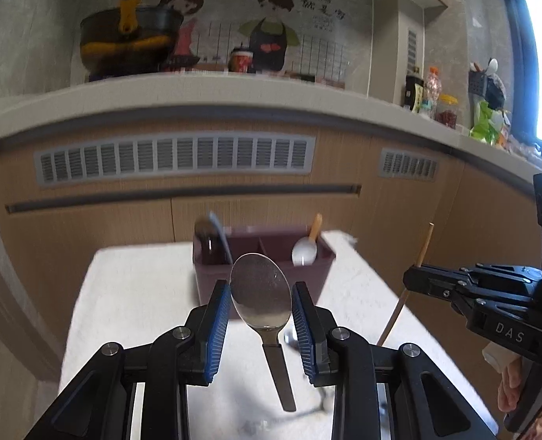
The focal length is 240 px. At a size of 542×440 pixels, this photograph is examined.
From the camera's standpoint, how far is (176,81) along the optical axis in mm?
326

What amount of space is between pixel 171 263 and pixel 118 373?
394 millimetres

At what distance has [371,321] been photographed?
346 millimetres

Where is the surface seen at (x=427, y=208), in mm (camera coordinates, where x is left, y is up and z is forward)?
(-546, 40, 714)

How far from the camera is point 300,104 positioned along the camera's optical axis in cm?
41.0

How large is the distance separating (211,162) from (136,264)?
0.796 ft

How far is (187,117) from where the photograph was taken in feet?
1.26

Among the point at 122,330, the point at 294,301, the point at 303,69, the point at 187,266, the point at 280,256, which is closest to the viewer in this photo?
the point at 294,301

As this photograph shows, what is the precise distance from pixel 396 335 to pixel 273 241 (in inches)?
10.07

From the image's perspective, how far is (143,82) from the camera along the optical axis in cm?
30.7

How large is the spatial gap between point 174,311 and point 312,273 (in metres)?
0.21

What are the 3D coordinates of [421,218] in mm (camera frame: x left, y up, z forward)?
(-523, 8, 723)

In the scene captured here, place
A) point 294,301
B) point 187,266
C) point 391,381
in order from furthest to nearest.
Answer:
point 187,266 > point 294,301 > point 391,381

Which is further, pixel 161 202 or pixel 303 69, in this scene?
pixel 303 69

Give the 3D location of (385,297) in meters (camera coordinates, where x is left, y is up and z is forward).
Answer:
(-0.214, -0.143, 0.398)

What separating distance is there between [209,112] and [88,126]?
0.23 metres

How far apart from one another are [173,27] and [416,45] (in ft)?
3.54

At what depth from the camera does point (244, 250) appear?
0.36 metres

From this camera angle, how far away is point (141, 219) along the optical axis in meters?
0.44

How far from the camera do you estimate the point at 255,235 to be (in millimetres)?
356

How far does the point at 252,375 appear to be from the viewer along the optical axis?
25.2 centimetres

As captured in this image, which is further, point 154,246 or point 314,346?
point 154,246

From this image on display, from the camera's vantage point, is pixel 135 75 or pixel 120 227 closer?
pixel 120 227
